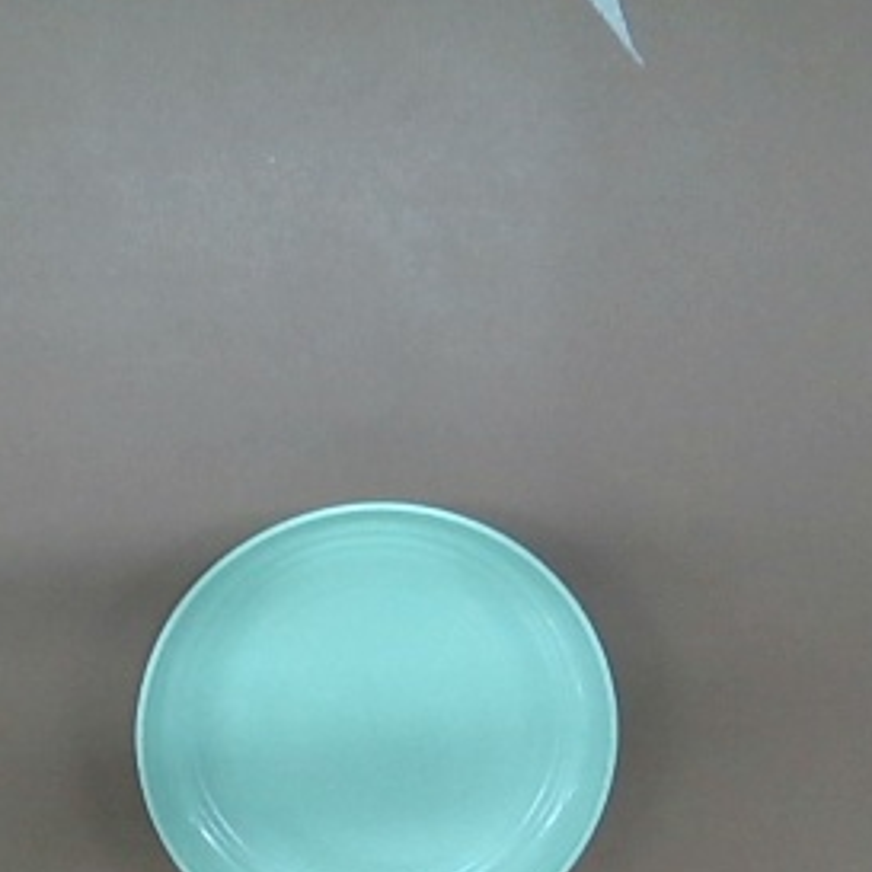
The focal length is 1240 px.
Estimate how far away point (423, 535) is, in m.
0.51
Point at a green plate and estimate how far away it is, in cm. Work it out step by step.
Location: (378, 697)
Endpoints: (138, 733), (614, 733)
Apparent span = 614 - 138 = 476 px
Real span ≈ 19.7 cm
Distance from the camera = focal length * real span / apparent span = 1240 * 19.7 / 476 = 51.3 cm
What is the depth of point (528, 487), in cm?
52.0
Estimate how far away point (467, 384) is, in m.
0.51
